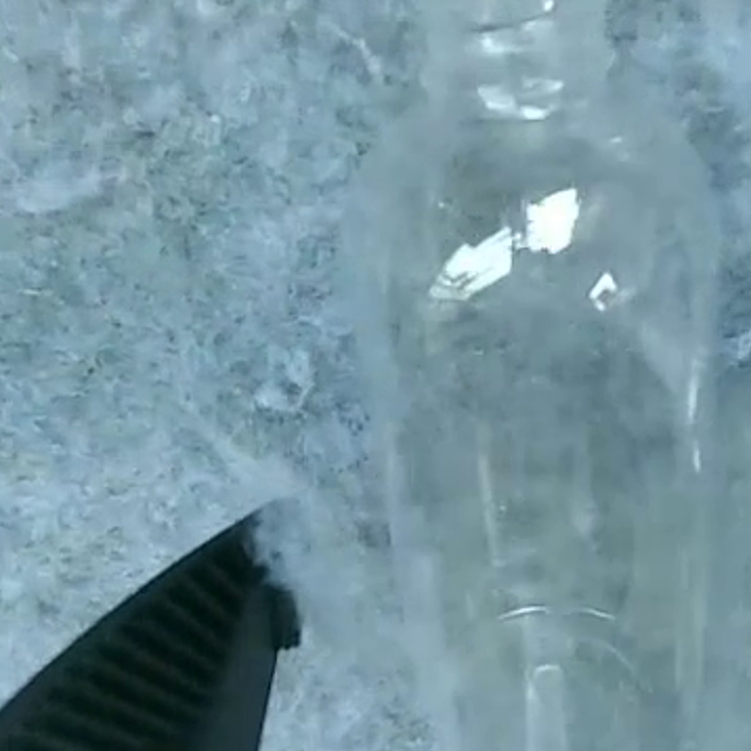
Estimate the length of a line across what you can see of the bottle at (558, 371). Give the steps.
Real size: about 4.8 cm
Endpoints: (367, 368), (707, 375)
Size in pixels = sqrt((707 - 367)^2 + (375 - 368)^2) = 340 px
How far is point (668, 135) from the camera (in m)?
0.12
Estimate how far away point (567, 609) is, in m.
0.14
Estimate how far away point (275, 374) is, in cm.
14.2
